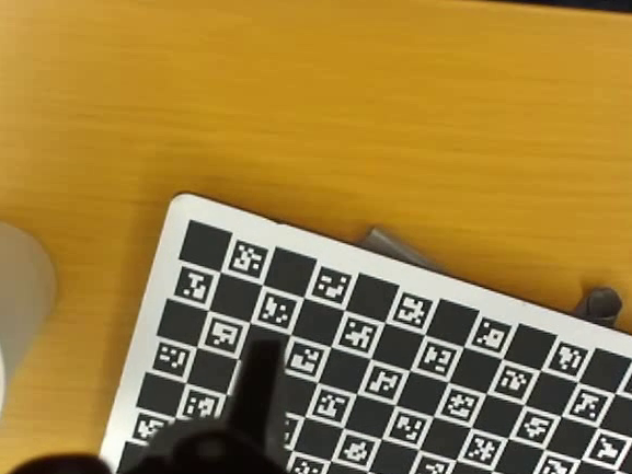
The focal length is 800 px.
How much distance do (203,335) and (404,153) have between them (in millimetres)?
127

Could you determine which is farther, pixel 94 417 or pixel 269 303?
pixel 94 417

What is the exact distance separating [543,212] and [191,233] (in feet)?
0.55

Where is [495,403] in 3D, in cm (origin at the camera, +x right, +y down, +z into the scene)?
(8.8, 8.2, 38.7)

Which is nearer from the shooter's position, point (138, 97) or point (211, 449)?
point (211, 449)

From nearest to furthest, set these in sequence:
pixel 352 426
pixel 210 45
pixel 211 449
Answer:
pixel 211 449
pixel 210 45
pixel 352 426

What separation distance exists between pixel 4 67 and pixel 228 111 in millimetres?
100

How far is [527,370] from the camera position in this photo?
0.38 metres

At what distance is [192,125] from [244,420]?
0.861 ft

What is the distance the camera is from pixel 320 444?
1.303 ft

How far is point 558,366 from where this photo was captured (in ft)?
1.25

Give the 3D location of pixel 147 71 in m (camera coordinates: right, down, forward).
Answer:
(-0.075, -0.074, 0.366)

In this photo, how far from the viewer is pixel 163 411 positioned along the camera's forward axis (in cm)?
39.3

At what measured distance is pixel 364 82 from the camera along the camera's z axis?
0.37m

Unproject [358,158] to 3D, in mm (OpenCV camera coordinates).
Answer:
(20, -37, 375)

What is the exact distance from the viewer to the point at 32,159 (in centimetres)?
37.6

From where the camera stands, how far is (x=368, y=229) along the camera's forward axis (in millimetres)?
383

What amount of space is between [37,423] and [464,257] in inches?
9.05

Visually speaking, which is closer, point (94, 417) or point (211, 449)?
point (211, 449)

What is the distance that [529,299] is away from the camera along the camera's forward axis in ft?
1.29

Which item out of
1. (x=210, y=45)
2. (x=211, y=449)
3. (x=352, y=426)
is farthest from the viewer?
(x=352, y=426)

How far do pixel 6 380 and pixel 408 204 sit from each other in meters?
0.19

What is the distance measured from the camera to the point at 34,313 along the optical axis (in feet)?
1.12
